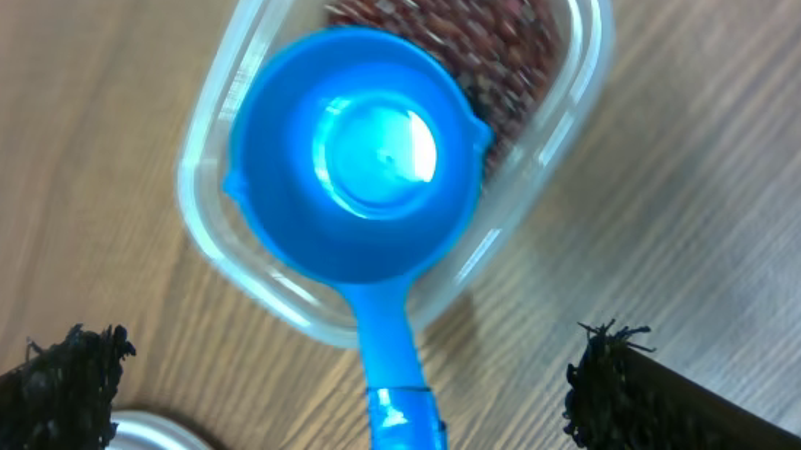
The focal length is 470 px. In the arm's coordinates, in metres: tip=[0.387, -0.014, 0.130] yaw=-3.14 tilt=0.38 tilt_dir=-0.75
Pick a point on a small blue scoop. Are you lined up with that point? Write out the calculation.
Small blue scoop: pixel (361, 137)
Going straight down, the gripper lands at: (412, 254)
Offset right in the image ≈ -0.027 m
Offset up in the image ≈ 0.036 m
Image right, in the arm's axes = (cos(yaw), sin(yaw)) = (cos(-3.14), sin(-3.14)) = (-1.000, -0.002)
Image up, in the arm's axes = (-sin(yaw), cos(yaw)) = (0.002, -1.000)
Move = offset right × image right + offset up × image up = -0.027 × (-1.000, -0.002) + 0.036 × (0.002, -1.000) = (0.027, -0.036) m
Goal = tip + move = (0.387, -0.014) + (0.027, -0.036) = (0.414, -0.050) m
Length of the move = √(0.027² + (-0.036)²) = 0.045 m
Lined up (within 0.02 m)? 0.045 ≥ 0.02, so no
